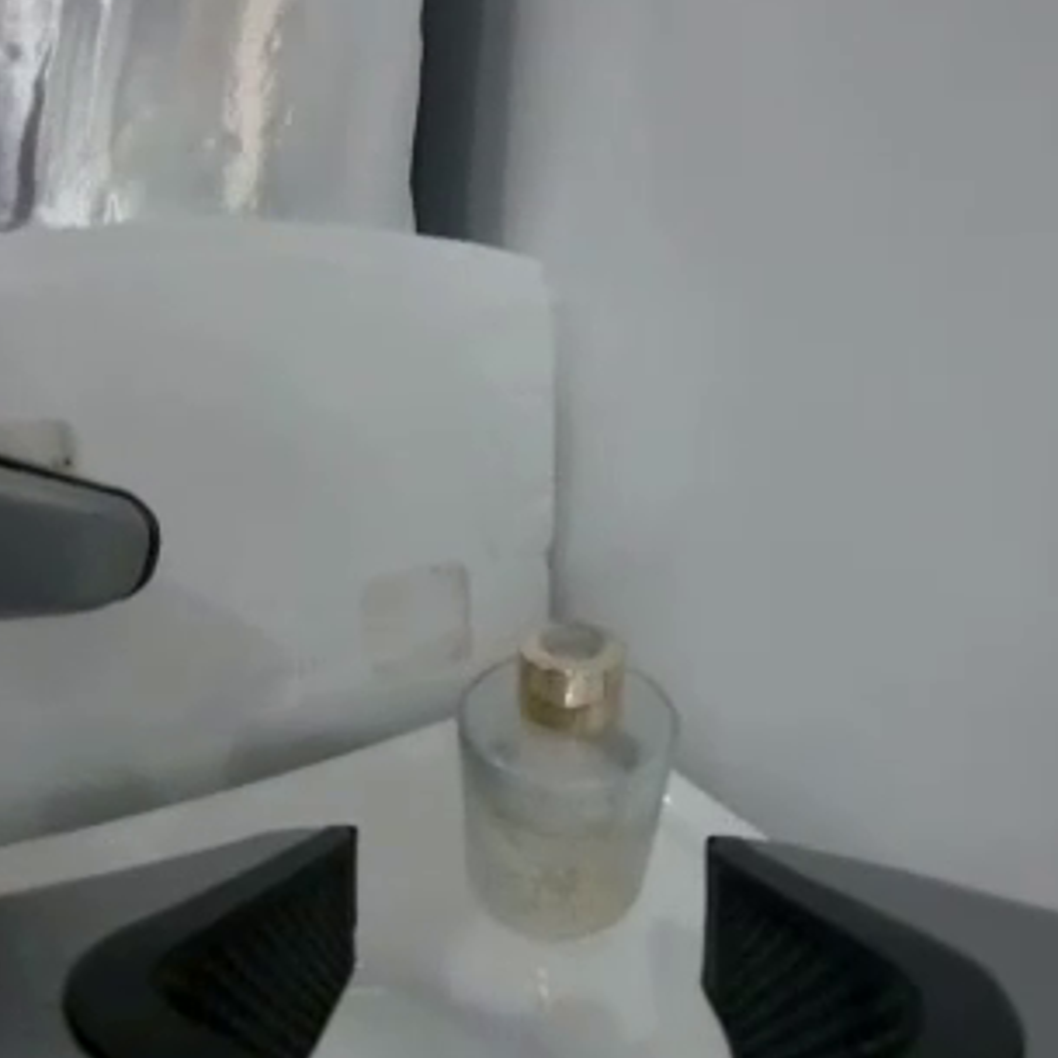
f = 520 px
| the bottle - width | 5.8cm |
